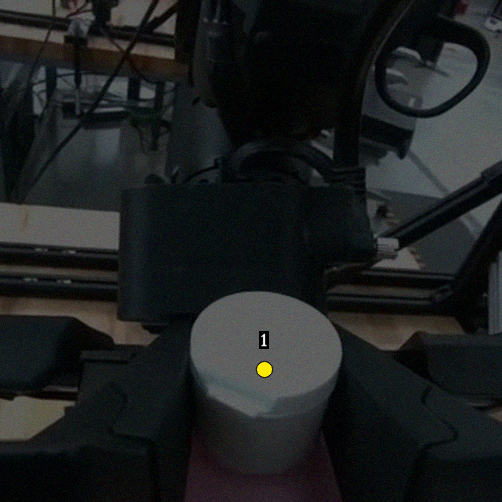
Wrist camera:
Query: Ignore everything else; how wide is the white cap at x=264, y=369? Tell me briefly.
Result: Just about 2.7 cm.
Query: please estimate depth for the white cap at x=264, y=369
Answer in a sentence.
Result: I'd say 8.2 cm.
